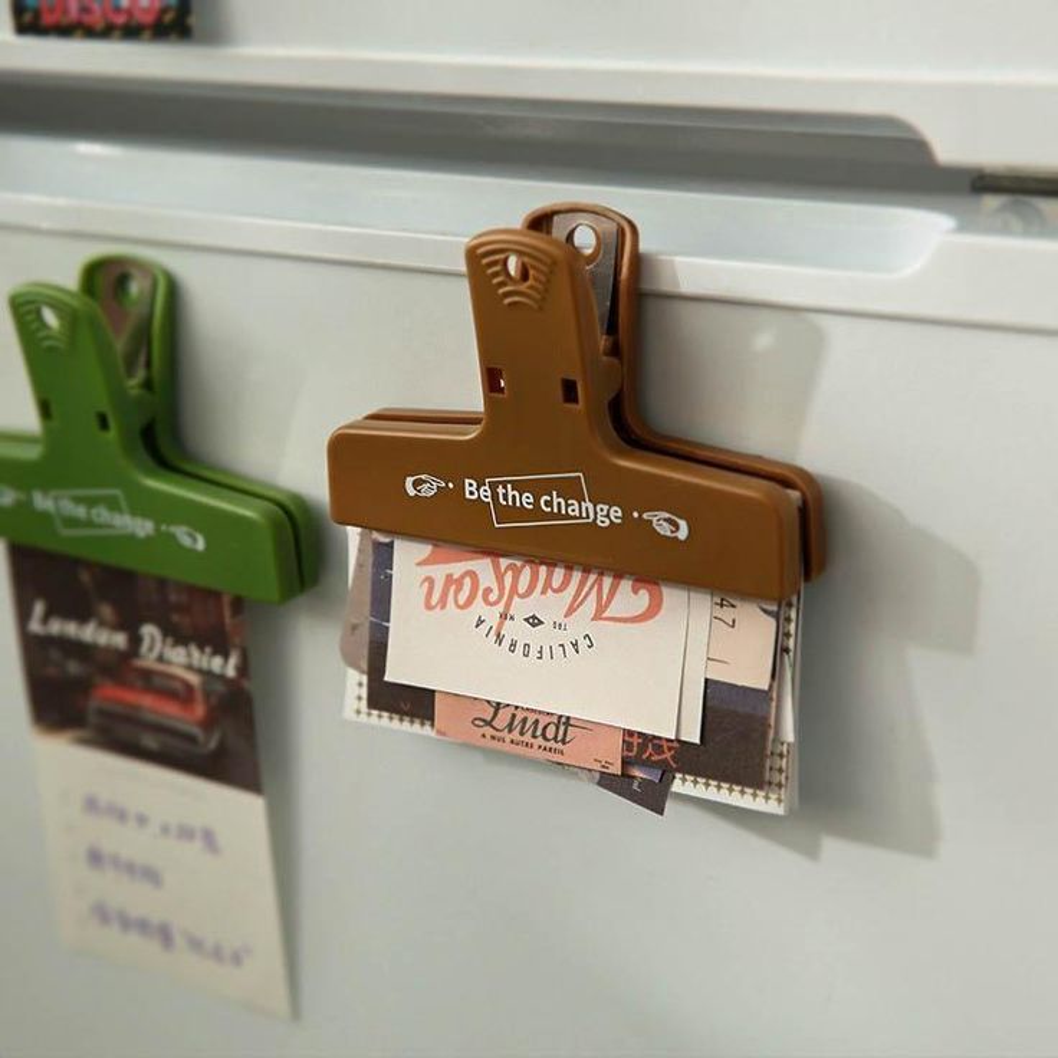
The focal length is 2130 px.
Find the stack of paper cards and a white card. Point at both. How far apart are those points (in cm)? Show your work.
Stack of paper cards: at (575, 667), depth ≈ 46.5 cm
White card: at (538, 634), depth ≈ 46.8 cm
Gap in the image plane ≈ 1.1 cm
Depth gap = 46.8 - 46.5 = 0.3 cm
Distance = sqrt(gap in the image plane^2 + depth gap^2) = sqrt(1.1^2 + 0.3^2) = 1.1 cm
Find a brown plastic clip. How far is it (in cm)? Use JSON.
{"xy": [569, 439], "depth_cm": 44.4}
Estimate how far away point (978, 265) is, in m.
0.414
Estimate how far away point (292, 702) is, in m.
0.524
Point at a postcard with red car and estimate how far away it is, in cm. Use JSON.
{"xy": [151, 775], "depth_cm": 55.3}
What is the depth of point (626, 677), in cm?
46.1
